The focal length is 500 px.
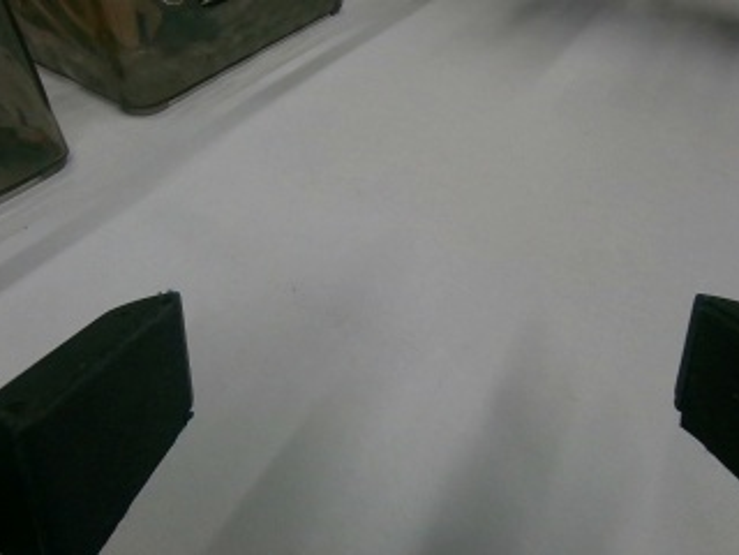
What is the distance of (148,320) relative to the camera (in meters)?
0.074

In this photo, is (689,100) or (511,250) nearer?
(511,250)

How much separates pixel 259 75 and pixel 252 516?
19.2 centimetres

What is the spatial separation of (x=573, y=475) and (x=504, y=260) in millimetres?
75

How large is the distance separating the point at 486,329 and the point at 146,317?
4.28 inches

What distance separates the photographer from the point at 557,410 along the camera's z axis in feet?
0.467

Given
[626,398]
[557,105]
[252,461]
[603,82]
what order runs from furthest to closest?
[603,82]
[557,105]
[626,398]
[252,461]

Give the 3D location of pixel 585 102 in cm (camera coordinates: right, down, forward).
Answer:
(11.2, -9.0, 25.5)

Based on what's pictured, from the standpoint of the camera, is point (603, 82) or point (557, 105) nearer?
point (557, 105)

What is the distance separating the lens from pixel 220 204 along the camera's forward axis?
179 mm

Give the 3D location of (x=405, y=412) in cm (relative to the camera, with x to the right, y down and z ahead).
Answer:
(1.0, 3.7, 13.7)

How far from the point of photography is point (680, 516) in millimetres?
126

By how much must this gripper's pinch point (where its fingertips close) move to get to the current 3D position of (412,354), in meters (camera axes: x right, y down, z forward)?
(-0.001, 0.016, 0.035)

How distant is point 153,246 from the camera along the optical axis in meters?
0.164

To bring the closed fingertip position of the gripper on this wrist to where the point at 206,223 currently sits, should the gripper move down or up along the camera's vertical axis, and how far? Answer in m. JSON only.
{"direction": "up", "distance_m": 0.026}

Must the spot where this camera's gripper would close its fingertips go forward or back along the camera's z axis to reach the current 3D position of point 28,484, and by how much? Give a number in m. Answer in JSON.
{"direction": "back", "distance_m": 0.060}

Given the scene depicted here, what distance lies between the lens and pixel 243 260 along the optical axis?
164mm

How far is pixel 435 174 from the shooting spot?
20.3cm

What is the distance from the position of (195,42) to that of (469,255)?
0.461ft

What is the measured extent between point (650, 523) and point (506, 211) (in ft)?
0.374

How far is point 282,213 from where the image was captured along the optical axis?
0.588 feet

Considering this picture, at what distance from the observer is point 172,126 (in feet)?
0.667

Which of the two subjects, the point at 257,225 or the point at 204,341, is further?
the point at 257,225

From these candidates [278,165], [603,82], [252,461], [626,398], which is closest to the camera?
[252,461]

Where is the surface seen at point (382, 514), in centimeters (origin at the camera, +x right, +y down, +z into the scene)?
(0.3, 5.7, 12.0)

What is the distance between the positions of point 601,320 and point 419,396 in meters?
0.071

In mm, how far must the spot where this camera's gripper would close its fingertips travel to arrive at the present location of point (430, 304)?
48
